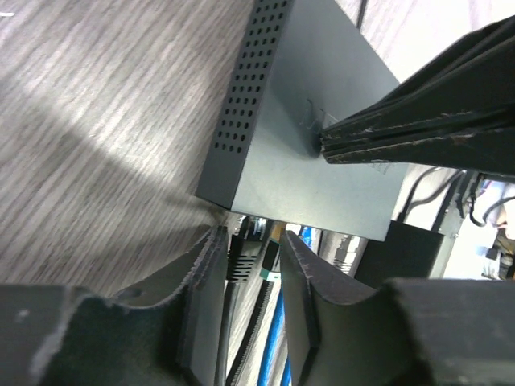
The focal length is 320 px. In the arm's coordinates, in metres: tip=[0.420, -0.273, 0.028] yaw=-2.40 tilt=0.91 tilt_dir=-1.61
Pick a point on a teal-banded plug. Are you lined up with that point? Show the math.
Teal-banded plug: pixel (272, 261)
Where the gripper would land if lowered vertically: (251, 233)
Gap right in the image ~ 0.014 m
Gap up in the image ~ -0.020 m
Image right, in the arm's axes = (cos(yaw), sin(yaw)) = (cos(-2.40), sin(-2.40)) = (-0.737, -0.675)
Image up, in the arm's axes = (-sin(yaw), cos(yaw)) = (0.675, -0.737)
Move = gap right * image right + gap up * image up = 0.014 * (-0.737, -0.675) + (-0.020) * (0.675, -0.737) = (-0.024, 0.005) m
Target = tip + move = (0.420, -0.273) + (-0.024, 0.005) = (0.396, -0.268) m
Length of the move = sqrt((-0.024)**2 + 0.005**2) = 0.025 m
Lined up (within 0.02 m)? 0.025 >= 0.02, so no
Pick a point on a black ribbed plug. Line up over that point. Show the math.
Black ribbed plug: pixel (241, 257)
Where the gripper would land if lowered vertically: (251, 233)
Gap right in the image ~ -0.009 m
Gap up in the image ~ -0.008 m
Image right, in the arm's axes = (cos(yaw), sin(yaw)) = (cos(-2.40), sin(-2.40)) = (-0.737, -0.675)
Image up, in the arm's axes = (-sin(yaw), cos(yaw)) = (0.675, -0.737)
Move = gap right * image right + gap up * image up = -0.009 * (-0.737, -0.675) + (-0.008) * (0.675, -0.737) = (0.001, 0.012) m
Target = tip + move = (0.420, -0.273) + (0.001, 0.012) = (0.421, -0.261) m
Length of the move = sqrt(0.001**2 + 0.012**2) = 0.012 m
Lined up before the move (within 0.02 m)? 0.012 < 0.02, so yes
